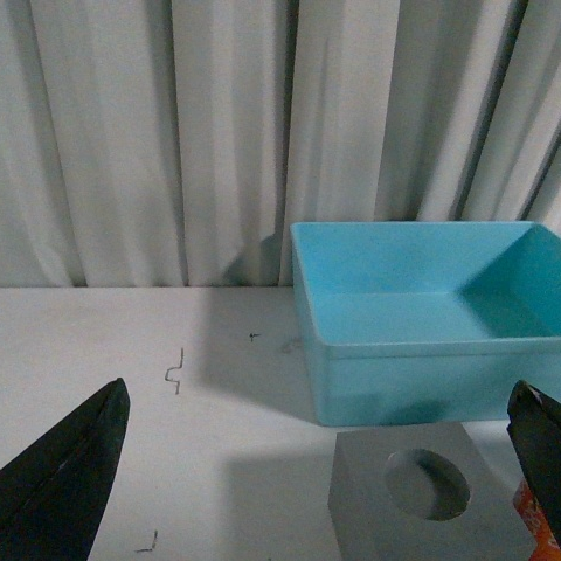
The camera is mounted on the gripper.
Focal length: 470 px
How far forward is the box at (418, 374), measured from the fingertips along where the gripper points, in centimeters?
Around 22.1 cm to go.
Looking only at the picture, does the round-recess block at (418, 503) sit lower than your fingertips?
Yes.
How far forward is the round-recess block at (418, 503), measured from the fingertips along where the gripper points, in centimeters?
Around 10.3 cm to go.
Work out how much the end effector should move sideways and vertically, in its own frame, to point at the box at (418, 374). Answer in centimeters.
The in-plane displacement from the gripper axis to the box at (418, 374) amounts to 11.8 cm right and 18.6 cm down.
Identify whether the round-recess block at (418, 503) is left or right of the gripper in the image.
That's right.
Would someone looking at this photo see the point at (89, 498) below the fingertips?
Yes.
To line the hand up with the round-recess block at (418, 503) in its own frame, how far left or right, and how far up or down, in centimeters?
The gripper should go 8.5 cm right and 18.9 cm down.
